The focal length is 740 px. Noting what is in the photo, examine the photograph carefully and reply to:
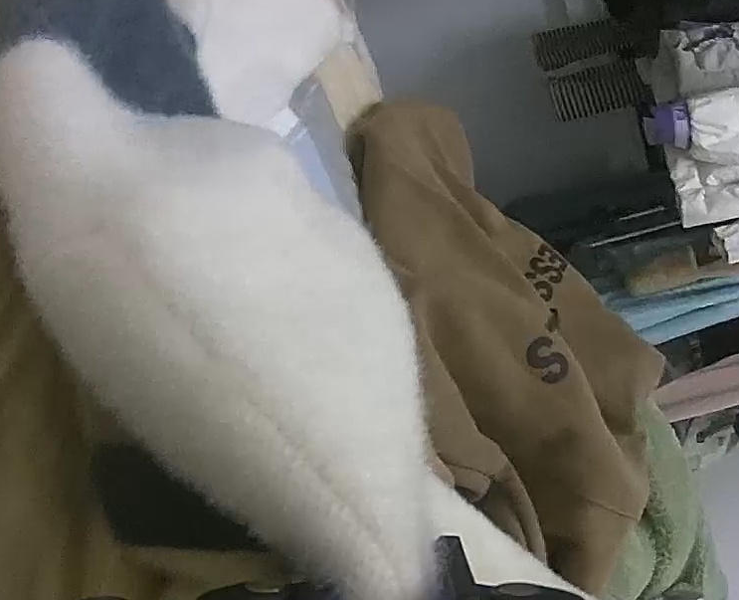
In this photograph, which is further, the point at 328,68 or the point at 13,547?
the point at 328,68

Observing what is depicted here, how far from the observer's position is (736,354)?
1.913 metres

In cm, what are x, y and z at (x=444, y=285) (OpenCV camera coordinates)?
(6.4, -1.3, 63.5)

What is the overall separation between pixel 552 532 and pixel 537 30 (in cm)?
202.0

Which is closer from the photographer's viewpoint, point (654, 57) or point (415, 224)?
point (415, 224)

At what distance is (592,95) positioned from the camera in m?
1.945

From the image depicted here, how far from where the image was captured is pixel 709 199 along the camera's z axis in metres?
1.462

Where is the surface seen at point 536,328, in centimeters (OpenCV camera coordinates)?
(14.8, 2.4, 64.7)

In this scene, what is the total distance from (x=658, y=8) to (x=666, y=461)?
1.006 metres

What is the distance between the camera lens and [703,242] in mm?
1744

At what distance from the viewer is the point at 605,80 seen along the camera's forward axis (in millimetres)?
1934

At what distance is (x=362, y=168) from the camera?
2.378 ft

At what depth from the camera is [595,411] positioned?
0.654 metres

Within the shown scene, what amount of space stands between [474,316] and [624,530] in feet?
0.864

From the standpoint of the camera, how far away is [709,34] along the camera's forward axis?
1.658 meters

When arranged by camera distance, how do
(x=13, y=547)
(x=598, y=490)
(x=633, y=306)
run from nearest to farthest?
(x=13, y=547) → (x=598, y=490) → (x=633, y=306)

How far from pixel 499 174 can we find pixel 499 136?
138 mm
